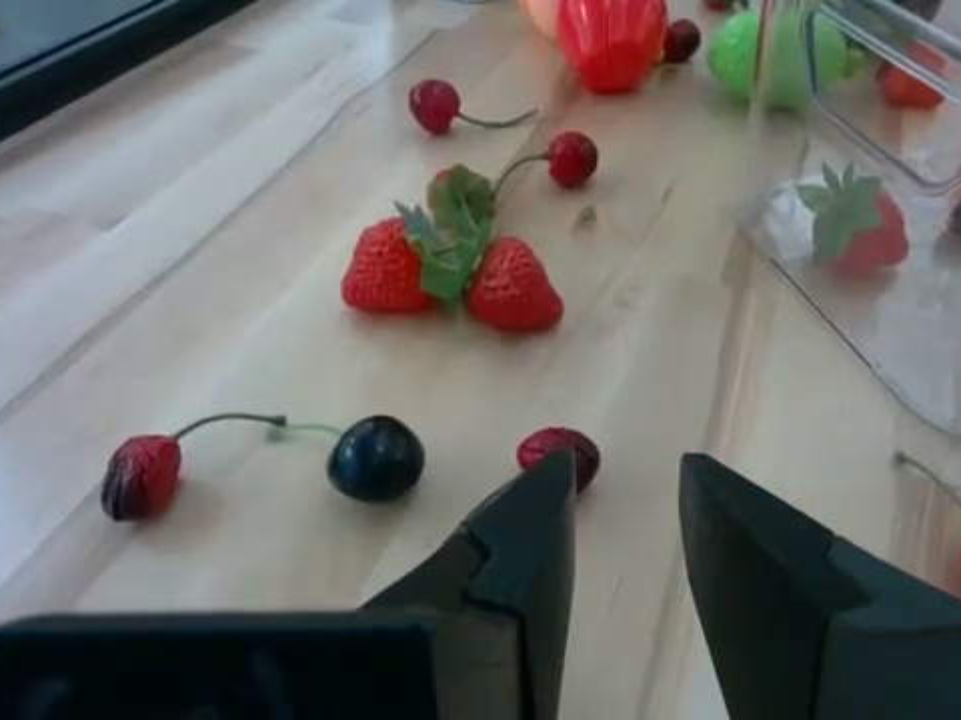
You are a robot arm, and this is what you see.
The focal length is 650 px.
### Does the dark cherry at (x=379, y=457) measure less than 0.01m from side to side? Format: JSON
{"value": false}

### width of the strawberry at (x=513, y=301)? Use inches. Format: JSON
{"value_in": 1.3}

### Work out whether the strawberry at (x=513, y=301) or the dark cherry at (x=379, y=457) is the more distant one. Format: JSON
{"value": "strawberry"}

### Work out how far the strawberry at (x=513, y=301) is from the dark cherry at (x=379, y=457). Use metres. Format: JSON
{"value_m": 0.068}

